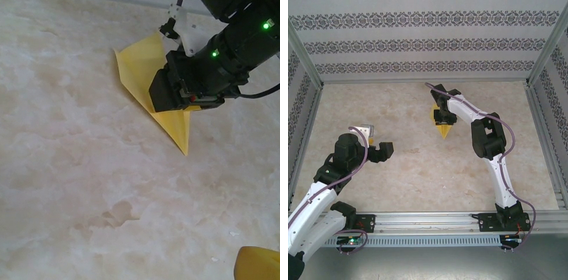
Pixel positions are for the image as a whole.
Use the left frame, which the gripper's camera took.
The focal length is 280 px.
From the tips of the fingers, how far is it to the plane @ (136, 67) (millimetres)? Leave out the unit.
396
